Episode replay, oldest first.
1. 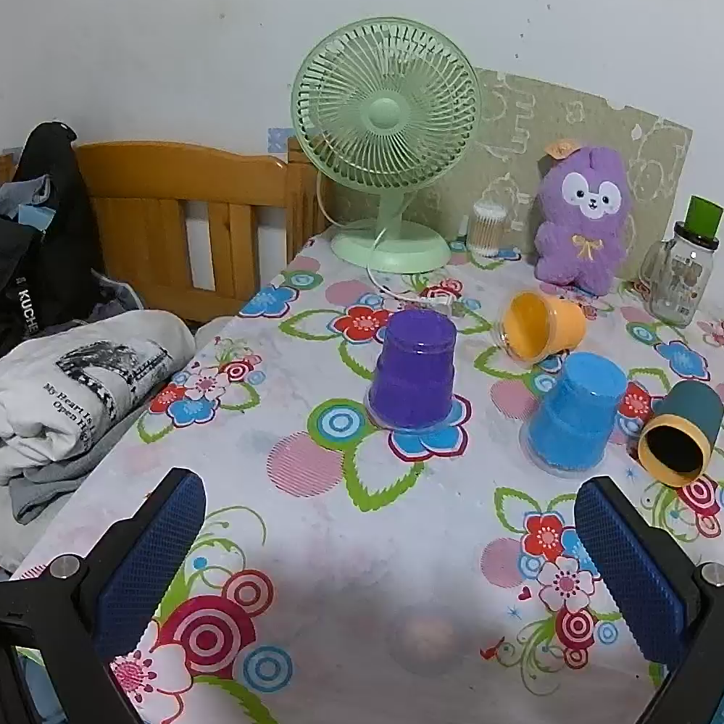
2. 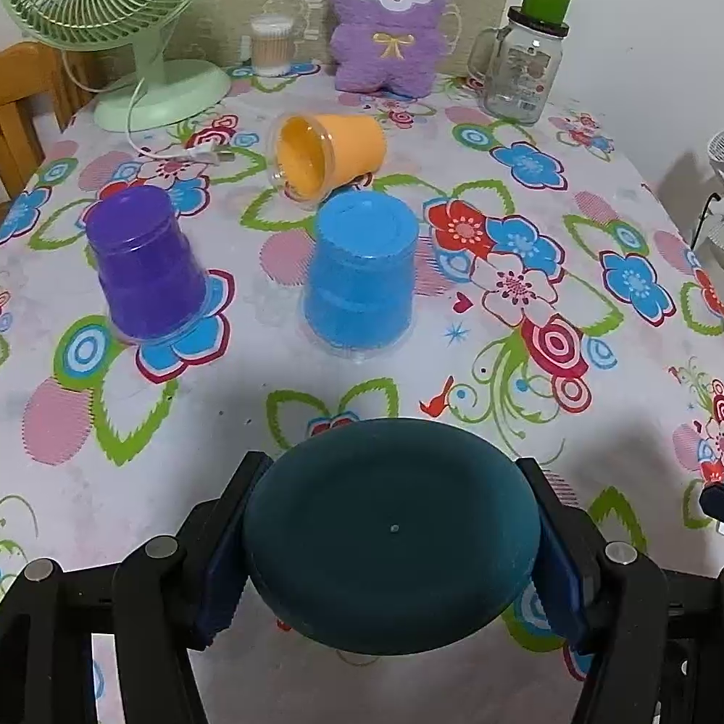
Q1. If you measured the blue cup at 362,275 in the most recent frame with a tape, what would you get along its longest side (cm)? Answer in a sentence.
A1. It comes to about 9.1cm.

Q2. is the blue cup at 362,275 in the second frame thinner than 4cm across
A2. no

